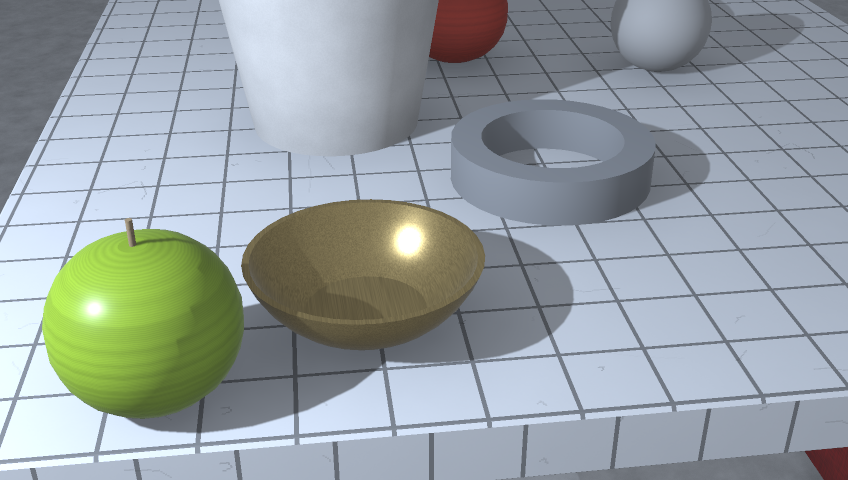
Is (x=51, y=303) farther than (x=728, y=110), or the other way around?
(x=728, y=110)

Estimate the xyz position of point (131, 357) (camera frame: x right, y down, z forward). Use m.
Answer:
(-0.098, 0.039, 0.331)

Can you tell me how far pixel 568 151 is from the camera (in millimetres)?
571

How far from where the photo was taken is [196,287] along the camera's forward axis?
1.123 ft

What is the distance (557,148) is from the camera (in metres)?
0.573

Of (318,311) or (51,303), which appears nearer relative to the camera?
(51,303)

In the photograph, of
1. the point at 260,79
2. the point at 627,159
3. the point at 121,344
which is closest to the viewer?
the point at 121,344

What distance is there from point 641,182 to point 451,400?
186 millimetres

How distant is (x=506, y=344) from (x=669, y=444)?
0.075m

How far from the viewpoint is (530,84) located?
26.11 inches

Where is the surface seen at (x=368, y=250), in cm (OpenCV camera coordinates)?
(-2.5, 0.5, 45.0)

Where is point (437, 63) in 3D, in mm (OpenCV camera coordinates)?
(10, -124, 699)

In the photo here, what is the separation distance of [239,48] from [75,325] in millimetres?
257

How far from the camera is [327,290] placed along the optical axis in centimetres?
43.6

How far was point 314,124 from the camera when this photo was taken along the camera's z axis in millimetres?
553

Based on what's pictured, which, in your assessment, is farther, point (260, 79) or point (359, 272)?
point (260, 79)

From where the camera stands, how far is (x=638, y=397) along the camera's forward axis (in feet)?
1.238

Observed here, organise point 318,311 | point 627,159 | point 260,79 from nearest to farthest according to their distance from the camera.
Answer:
point 318,311 < point 627,159 < point 260,79

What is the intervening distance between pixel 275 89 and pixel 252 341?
0.186 meters

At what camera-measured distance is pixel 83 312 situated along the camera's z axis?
0.332m

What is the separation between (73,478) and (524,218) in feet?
0.806

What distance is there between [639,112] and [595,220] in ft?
0.496

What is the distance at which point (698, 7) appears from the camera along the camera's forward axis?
644 millimetres
